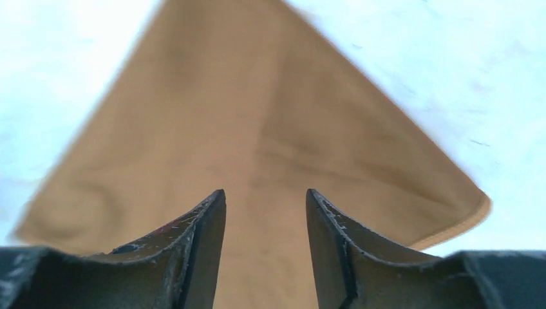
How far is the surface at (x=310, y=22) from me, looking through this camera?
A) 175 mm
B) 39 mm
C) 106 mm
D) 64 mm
A

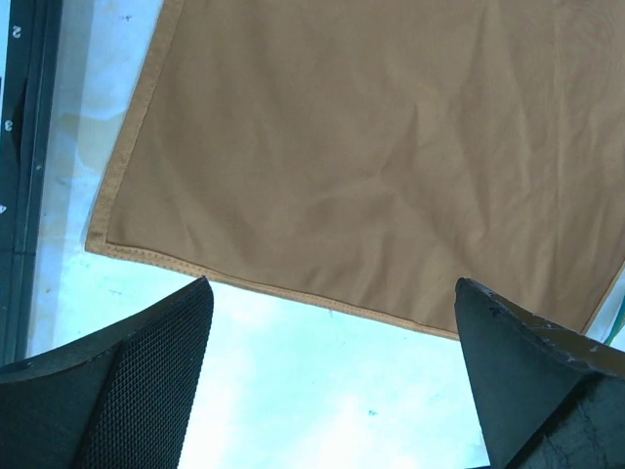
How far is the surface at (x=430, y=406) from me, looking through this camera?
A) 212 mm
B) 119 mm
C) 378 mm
C

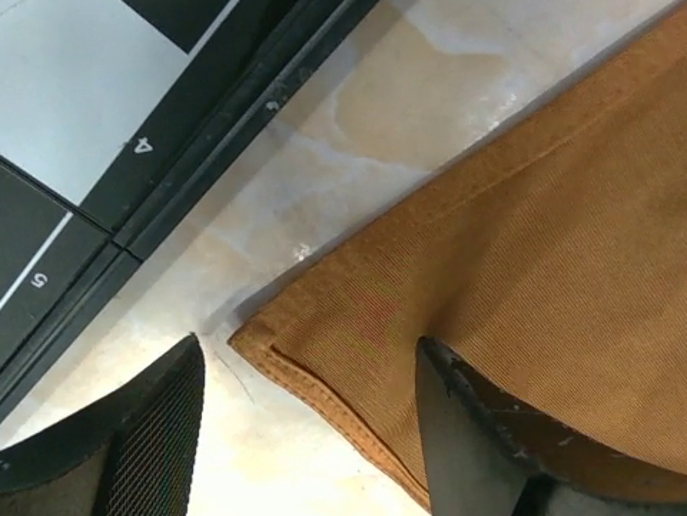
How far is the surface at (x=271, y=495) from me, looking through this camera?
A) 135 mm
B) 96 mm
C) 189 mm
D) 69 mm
C

